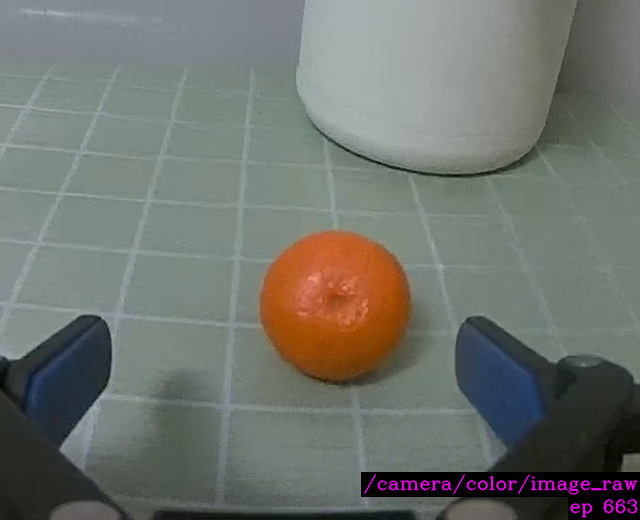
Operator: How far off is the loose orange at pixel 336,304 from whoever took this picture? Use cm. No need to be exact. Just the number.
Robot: 17
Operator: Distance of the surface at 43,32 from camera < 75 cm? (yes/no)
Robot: yes
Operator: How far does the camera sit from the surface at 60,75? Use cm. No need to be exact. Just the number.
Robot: 33
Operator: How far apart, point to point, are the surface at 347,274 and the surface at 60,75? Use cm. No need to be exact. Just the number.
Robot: 24
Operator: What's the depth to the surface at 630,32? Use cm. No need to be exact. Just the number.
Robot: 37
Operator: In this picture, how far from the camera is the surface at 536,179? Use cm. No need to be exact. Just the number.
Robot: 30
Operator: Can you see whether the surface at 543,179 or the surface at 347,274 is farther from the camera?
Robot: surface at 543,179
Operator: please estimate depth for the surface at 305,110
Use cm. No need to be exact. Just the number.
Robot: 33
